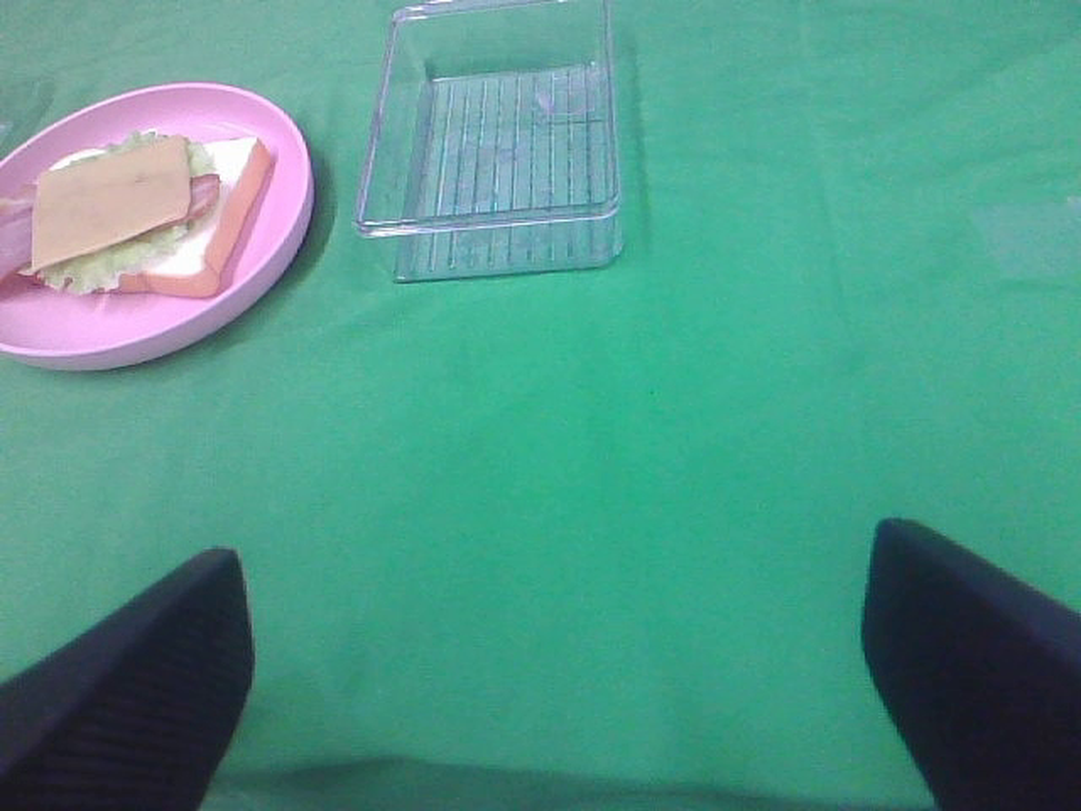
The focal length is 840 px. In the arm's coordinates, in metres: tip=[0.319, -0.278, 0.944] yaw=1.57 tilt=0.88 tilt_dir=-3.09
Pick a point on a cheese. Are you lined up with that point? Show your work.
Cheese: at (95, 203)
Going straight down, the gripper lands at: (564, 752)
Error right in the picture ≈ -0.251 m
Error up in the picture ≈ 0.282 m
Picture right, in the arm's axes = (cos(yaw), sin(yaw)) = (cos(1.57), sin(1.57)) = (0.001, 1.000)
Picture up, in the arm's axes = (-sin(yaw), cos(yaw)) = (-1.000, 0.001)
Move = error right × picture right + error up × picture up = -0.251 × (0.001, 1.000) + 0.282 × (-1.000, 0.001) = (-0.282, -0.251) m
Target = tip + move = (0.319, -0.278) + (-0.282, -0.251) = (0.037, -0.529) m
Length of the move = √((-0.282)² + (-0.251)²) = 0.378 m
Lined up (within 0.02 m)? 0.378 ≥ 0.02, so no
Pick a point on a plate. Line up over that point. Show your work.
Plate: at (51, 328)
Going straight down, the gripper lands at: (564, 752)
Error right in the picture ≈ -0.265 m
Error up in the picture ≈ 0.212 m
Picture right, in the arm's axes = (cos(yaw), sin(yaw)) = (cos(1.57), sin(1.57)) = (0.001, 1.000)
Picture up, in the arm's axes = (-sin(yaw), cos(yaw)) = (-1.000, 0.001)
Move = error right × picture right + error up × picture up = -0.265 × (0.001, 1.000) + 0.212 × (-1.000, 0.001) = (-0.212, -0.265) m
Target = tip + move = (0.319, -0.278) + (-0.212, -0.265) = (0.107, -0.543) m
Length of the move = √((-0.212)² + (-0.265)²) = 0.339 m
Lined up to begin with (within 0.02 m)? 0.339 ≥ 0.02, so no
